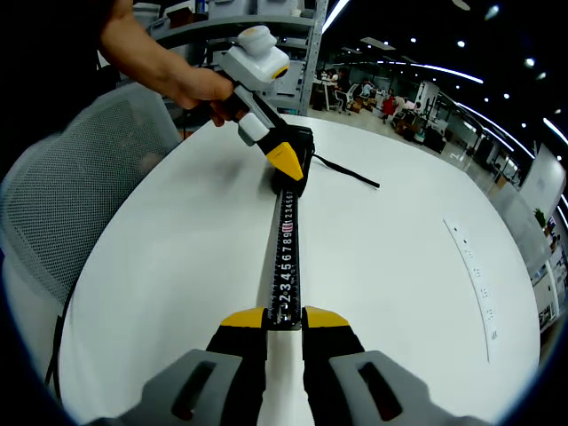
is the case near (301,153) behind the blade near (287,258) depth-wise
Yes.
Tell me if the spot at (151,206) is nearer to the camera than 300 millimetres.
Yes.
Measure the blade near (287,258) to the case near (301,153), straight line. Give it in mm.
Roughly 141 millimetres.
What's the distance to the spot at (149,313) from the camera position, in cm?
Roughly 12.5 centimetres.
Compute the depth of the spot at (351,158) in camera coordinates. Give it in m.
Roughly 0.384 metres.
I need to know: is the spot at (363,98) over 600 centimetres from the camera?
No.
